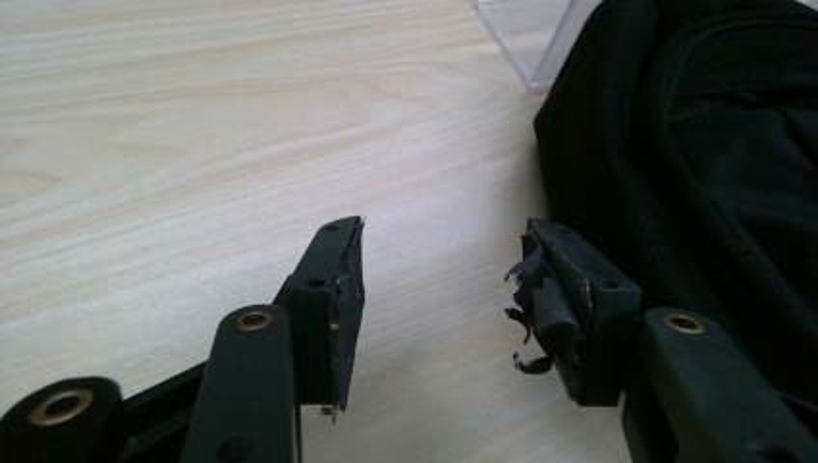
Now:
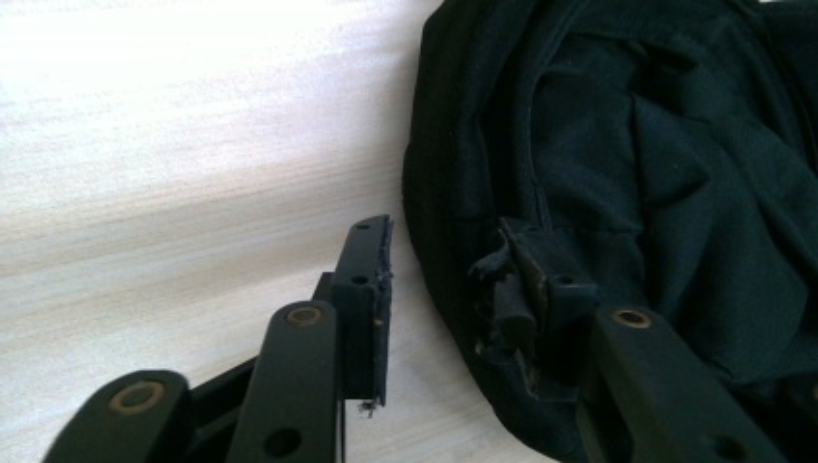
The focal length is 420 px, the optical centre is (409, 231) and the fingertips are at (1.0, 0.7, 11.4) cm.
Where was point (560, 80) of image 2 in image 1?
[689, 122]
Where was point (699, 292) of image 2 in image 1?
out of view
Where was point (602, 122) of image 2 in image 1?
[755, 140]
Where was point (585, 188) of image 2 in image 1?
[768, 210]
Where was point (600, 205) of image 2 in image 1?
[799, 224]
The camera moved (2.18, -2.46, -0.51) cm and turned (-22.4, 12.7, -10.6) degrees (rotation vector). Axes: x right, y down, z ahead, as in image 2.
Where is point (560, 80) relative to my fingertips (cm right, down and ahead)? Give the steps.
In image 1: (689, 122)
Lens distortion: small
With the camera's turn undone = (689, 122) rotated by (22.4, -12.7, 10.6) degrees = (633, -2)
Parallax in y = -2 - 80 = -82 px
Pixels from centre = -2 - 231 = -233 px
Depth = (focal length × move down - pixels from centre × move ahead) / parallax = (420 × (-2.46) - (-233) × (-0.51)) / (-82) = (-1033.2 - 118.83) / (-82) = -1152.03 / (-82) = 14.0 cm
Right of the camera = (x - centre x) × depth / focal length = (560 - 409) × 14.0 / 420 = 5.0 cm
Down from the camera = (y - centre y) × depth / focal length = (80 - 231) × 14.0 / 420 = -5.0 cm
From the fingertips = (right, down, depth) - fingertips = (5.0, -5.0, 14.0) - (1.0, 0.7, 11.4) = (4.0, -5.7, 2.6) cm
Would the fingertips close on that exact spot? no
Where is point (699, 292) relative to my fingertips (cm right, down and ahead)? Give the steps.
In image 1: out of view, so can't triangulate
Estimated depth ≈ 15.1 cm
Right of the camera = (x - centre x) × depth / focal length = (699 - 409) × 15.1 / 420 = 10.4 cm
Down from the camera = (y - centre y) × depth / focal length = (292 - 231) × 15.1 / 420 = 2.2 cm
From the fingertips = (right, down, depth) - fingertips = (10.4, 2.2, 15.1) - (1.0, 0.7, 11.4) = (9.4, 1.5, 3.7) cm
Would the fingertips close on that exact spot? no
